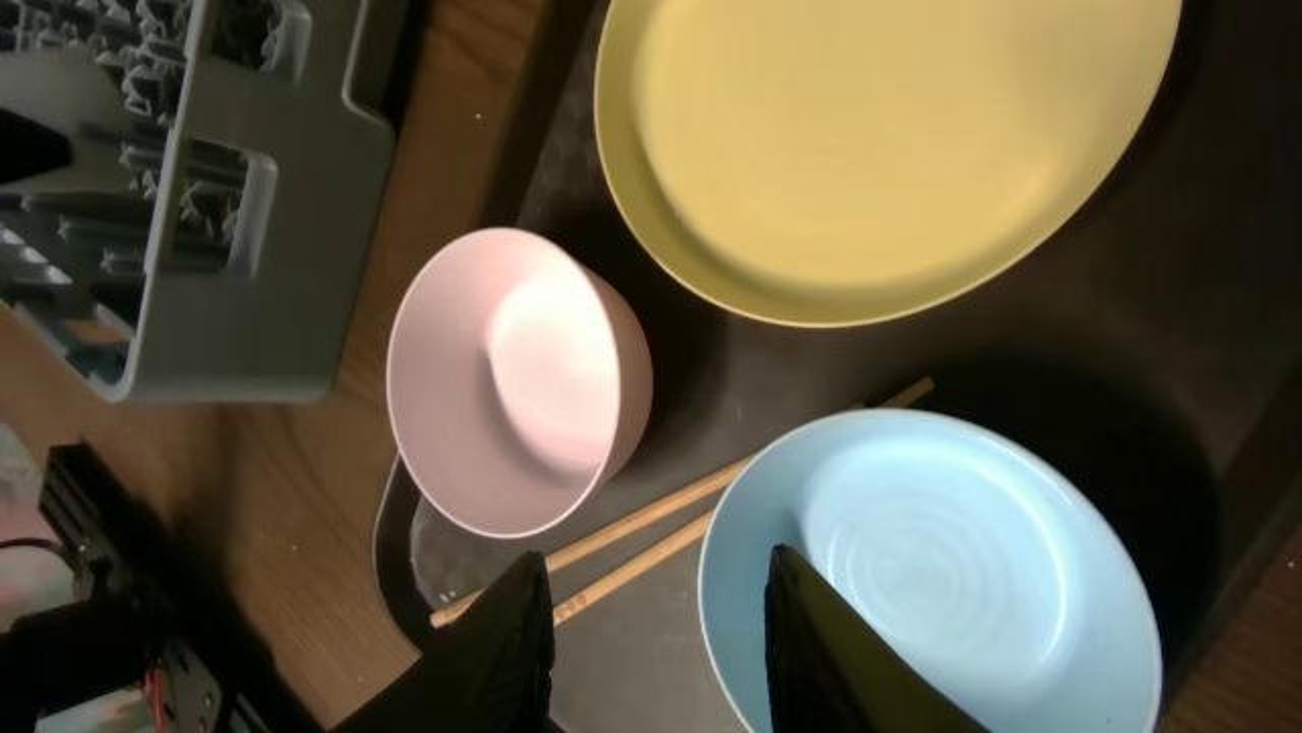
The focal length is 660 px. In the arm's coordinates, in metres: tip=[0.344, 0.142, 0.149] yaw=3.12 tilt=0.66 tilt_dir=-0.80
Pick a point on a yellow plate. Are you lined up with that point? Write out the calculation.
Yellow plate: at (857, 143)
Spot straight below the gripper: (846, 481)
Gap right in the picture ≈ 0.000 m
Gap up in the picture ≈ 0.114 m
Picture right, in the arm's axes = (cos(yaw), sin(yaw)) = (cos(3.12), sin(3.12)) = (-1.000, 0.022)
Picture up, in the arm's axes = (-sin(yaw), cos(yaw)) = (-0.022, -1.000)
Move = gap right · picture right + gap up · picture up = 0.000 · (-1.000, 0.022) + 0.114 · (-0.022, -1.000) = (-0.003, -0.114) m
New position = tip + move = (0.344, 0.142) + (-0.003, -0.114) = (0.341, 0.028) m
Distance to move = √((-0.003)² + (-0.114)²) = 0.114 m
Lined up (within 0.02 m)? 0.114 ≥ 0.02, so no
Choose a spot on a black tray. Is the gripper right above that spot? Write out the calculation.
Black tray: at (1119, 353)
Spot straight below the gripper: (846, 481)
Gap right in the picture ≈ 0.074 m
Gap up in the picture ≈ 0.041 m
Picture right, in the arm's axes = (cos(yaw), sin(yaw)) = (cos(3.12), sin(3.12)) = (-1.000, 0.022)
Picture up, in the arm's axes = (-sin(yaw), cos(yaw)) = (-0.022, -1.000)
Move = gap right · picture right + gap up · picture up = 0.074 · (-1.000, 0.022) + 0.041 · (-0.022, -1.000) = (-0.075, -0.039) m
New position = tip + move = (0.344, 0.142) + (-0.075, -0.039) = (0.269, 0.103) m
Distance to move = √((-0.075)² + (-0.039)²) = 0.085 m
Lined up (within 0.02 m)? 0.085 ≥ 0.02, so no
